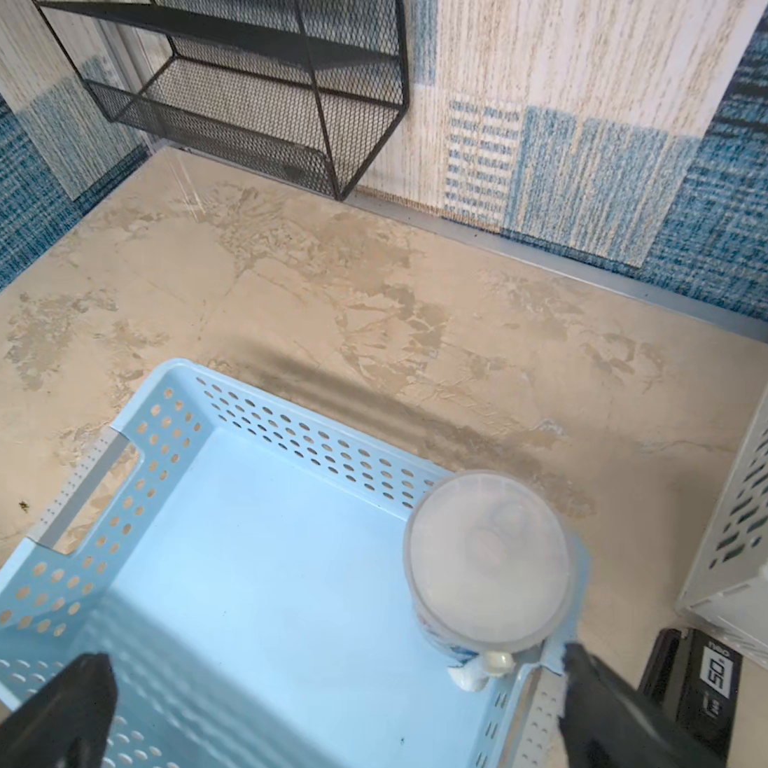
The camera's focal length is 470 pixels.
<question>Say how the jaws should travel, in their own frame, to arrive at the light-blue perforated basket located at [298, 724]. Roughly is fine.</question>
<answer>I'd say 25 millimeters left, 207 millimeters down and 122 millimeters forward.</answer>
